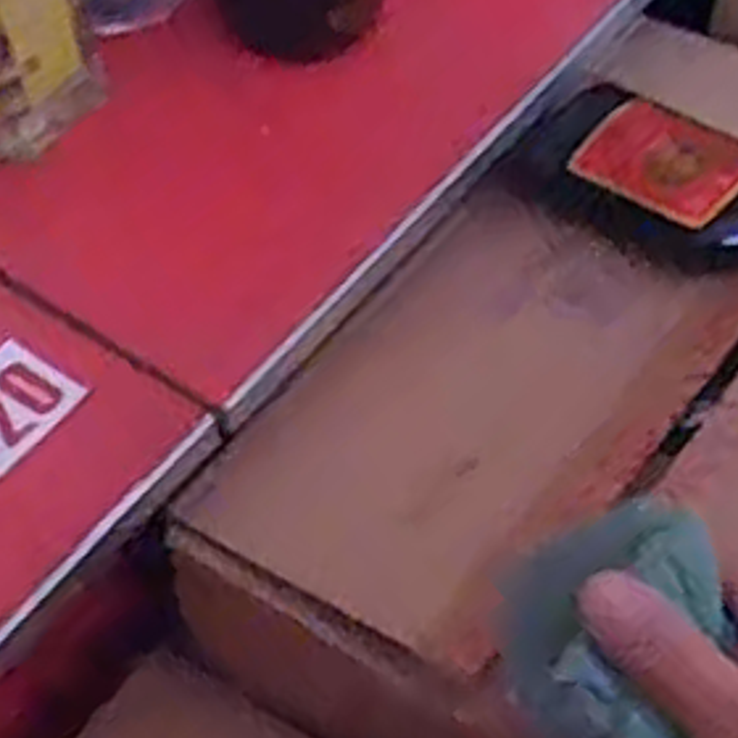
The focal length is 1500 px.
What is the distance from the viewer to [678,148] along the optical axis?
26.82 inches

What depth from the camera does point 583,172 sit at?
0.680m

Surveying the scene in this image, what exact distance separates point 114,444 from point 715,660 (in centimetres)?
26.4

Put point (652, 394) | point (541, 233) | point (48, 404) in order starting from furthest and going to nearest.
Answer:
1. point (541, 233)
2. point (652, 394)
3. point (48, 404)

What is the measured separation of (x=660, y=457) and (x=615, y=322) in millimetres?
73

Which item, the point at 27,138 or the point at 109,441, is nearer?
the point at 109,441

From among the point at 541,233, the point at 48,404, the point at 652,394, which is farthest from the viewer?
the point at 541,233

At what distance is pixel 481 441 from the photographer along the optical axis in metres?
0.655

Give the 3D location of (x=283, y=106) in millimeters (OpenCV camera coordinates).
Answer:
(-43, -133, 796)

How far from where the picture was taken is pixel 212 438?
56.2cm

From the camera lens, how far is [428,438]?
2.186 feet

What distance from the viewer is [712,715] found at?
1.269ft

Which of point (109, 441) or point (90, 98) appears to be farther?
point (90, 98)

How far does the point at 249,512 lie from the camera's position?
65.2cm

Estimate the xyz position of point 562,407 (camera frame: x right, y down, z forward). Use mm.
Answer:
(84, 16, 645)

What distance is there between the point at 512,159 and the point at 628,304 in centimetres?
10.0

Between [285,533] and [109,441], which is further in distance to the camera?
[285,533]

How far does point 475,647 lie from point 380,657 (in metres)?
0.046

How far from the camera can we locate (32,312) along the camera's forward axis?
0.590 m

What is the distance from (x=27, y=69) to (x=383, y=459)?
0.215 meters

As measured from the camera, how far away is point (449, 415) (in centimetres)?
66.8

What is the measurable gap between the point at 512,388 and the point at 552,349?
0.97 inches

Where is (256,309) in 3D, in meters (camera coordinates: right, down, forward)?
(-0.060, -0.031, 0.826)
